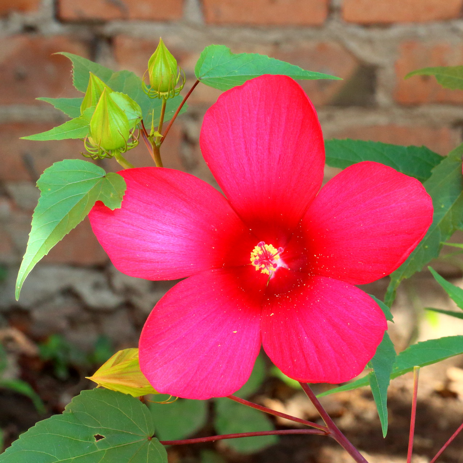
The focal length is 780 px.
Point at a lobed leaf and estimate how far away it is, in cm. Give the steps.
Position in the image: (244, 68)
Opposite edges: (195, 65), (340, 79)
Apparent size = sqrt((340 - 195)^2 + (79 - 65)^2) = 146 px
Physical size: about 6.7 cm
Depth = focal length * physical size / apparent size = 780 * 6.7 / 146 = 35.8 cm
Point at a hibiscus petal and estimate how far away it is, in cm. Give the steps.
Position in the image: (265, 153)
Opposite edges: (255, 78), (279, 245)
Apparent size = sqrt((279 - 255)^2 + (245 - 78)^2) = 169 px
Physical size: about 7.0 cm
Depth = focal length * physical size / apparent size = 780 * 7.0 / 169 = 32.3 cm
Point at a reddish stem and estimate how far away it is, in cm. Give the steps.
Position in the image: (243, 434)
Opposite edges: (161, 443), (325, 432)
Apparent size = sqrt((325 - 161)^2 + (443 - 432)^2) = 164 px
Physical size: about 7.6 cm
Depth = focal length * physical size / apparent size = 780 * 7.6 / 164 = 36.1 cm
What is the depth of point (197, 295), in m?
0.331
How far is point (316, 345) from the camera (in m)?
0.316
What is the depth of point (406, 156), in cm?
44.5
